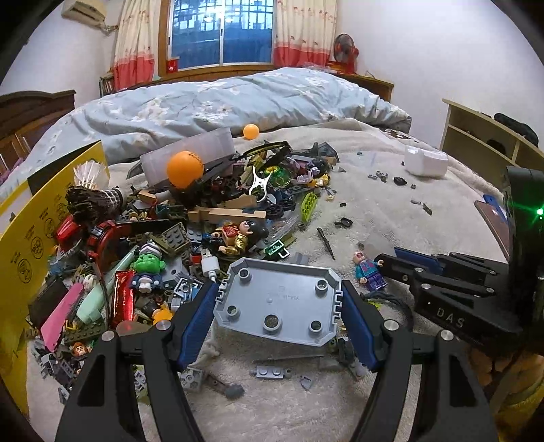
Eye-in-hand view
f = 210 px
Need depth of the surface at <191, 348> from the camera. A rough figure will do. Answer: It's about 7 centimeters away.
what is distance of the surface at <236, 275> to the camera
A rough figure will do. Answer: 12 centimeters or so.
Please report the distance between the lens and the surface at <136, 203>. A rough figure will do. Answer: Around 21 centimeters.
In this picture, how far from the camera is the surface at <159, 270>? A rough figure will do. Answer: Close to 15 centimeters.
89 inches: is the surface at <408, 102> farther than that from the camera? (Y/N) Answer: N
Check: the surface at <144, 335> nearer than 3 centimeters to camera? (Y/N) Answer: N
